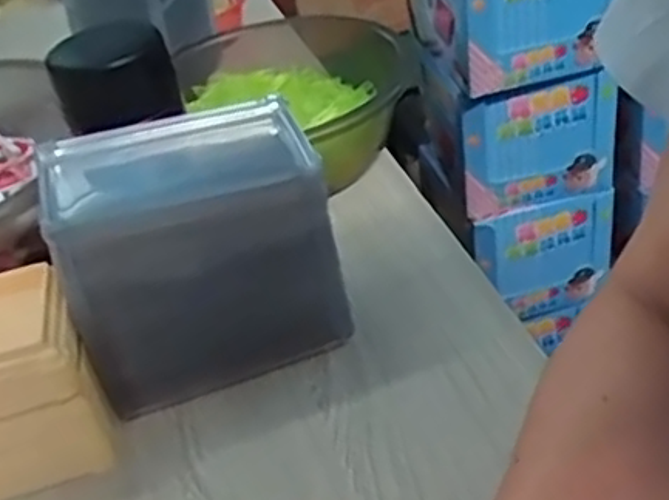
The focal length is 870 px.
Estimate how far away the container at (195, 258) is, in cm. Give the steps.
Edge pixels: (61, 286), (328, 201)
Real span ≈ 15.7 cm
Span in the image = √((328 - 61)² + (286 - 201)²) = 280 px
Distance = focal length × real span / span in the image = 870 × 15.7 / 280 = 48.8 cm
